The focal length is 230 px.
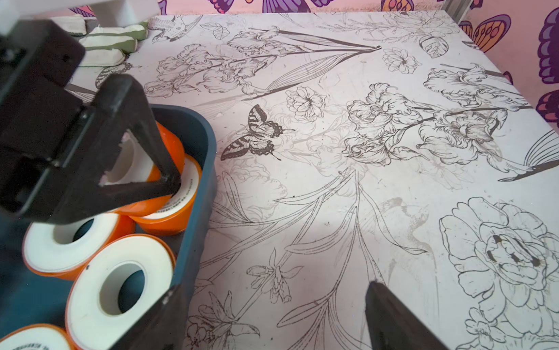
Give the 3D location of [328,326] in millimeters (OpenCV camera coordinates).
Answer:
(37, 106, 176)

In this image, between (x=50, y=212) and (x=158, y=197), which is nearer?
(x=50, y=212)

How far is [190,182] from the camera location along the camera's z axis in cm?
20.1

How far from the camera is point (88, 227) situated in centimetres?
20.0

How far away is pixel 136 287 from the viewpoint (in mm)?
185

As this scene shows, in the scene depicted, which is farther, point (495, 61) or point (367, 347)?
point (495, 61)

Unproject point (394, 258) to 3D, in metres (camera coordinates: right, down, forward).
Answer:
(0.099, 0.067, 0.202)

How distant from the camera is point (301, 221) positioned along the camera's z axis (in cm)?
21.9

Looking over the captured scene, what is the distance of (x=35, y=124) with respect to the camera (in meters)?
0.088

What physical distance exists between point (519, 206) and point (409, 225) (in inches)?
4.52

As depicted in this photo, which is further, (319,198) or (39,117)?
(319,198)

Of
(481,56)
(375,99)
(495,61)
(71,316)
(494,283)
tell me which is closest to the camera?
(71,316)

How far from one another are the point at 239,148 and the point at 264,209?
7.9cm

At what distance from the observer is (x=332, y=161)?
0.255m

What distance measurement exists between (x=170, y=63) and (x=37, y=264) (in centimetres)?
28.8

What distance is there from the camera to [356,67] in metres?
0.345

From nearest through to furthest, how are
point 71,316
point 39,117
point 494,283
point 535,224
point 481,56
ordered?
1. point 39,117
2. point 71,316
3. point 494,283
4. point 535,224
5. point 481,56

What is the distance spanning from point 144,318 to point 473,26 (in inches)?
25.35

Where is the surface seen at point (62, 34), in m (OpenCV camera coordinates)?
(-0.093, -0.056, 0.095)

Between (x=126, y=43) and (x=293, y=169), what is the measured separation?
1.119 feet

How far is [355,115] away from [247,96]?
0.145 m

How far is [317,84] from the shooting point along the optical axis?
325mm

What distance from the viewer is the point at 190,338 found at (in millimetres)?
171
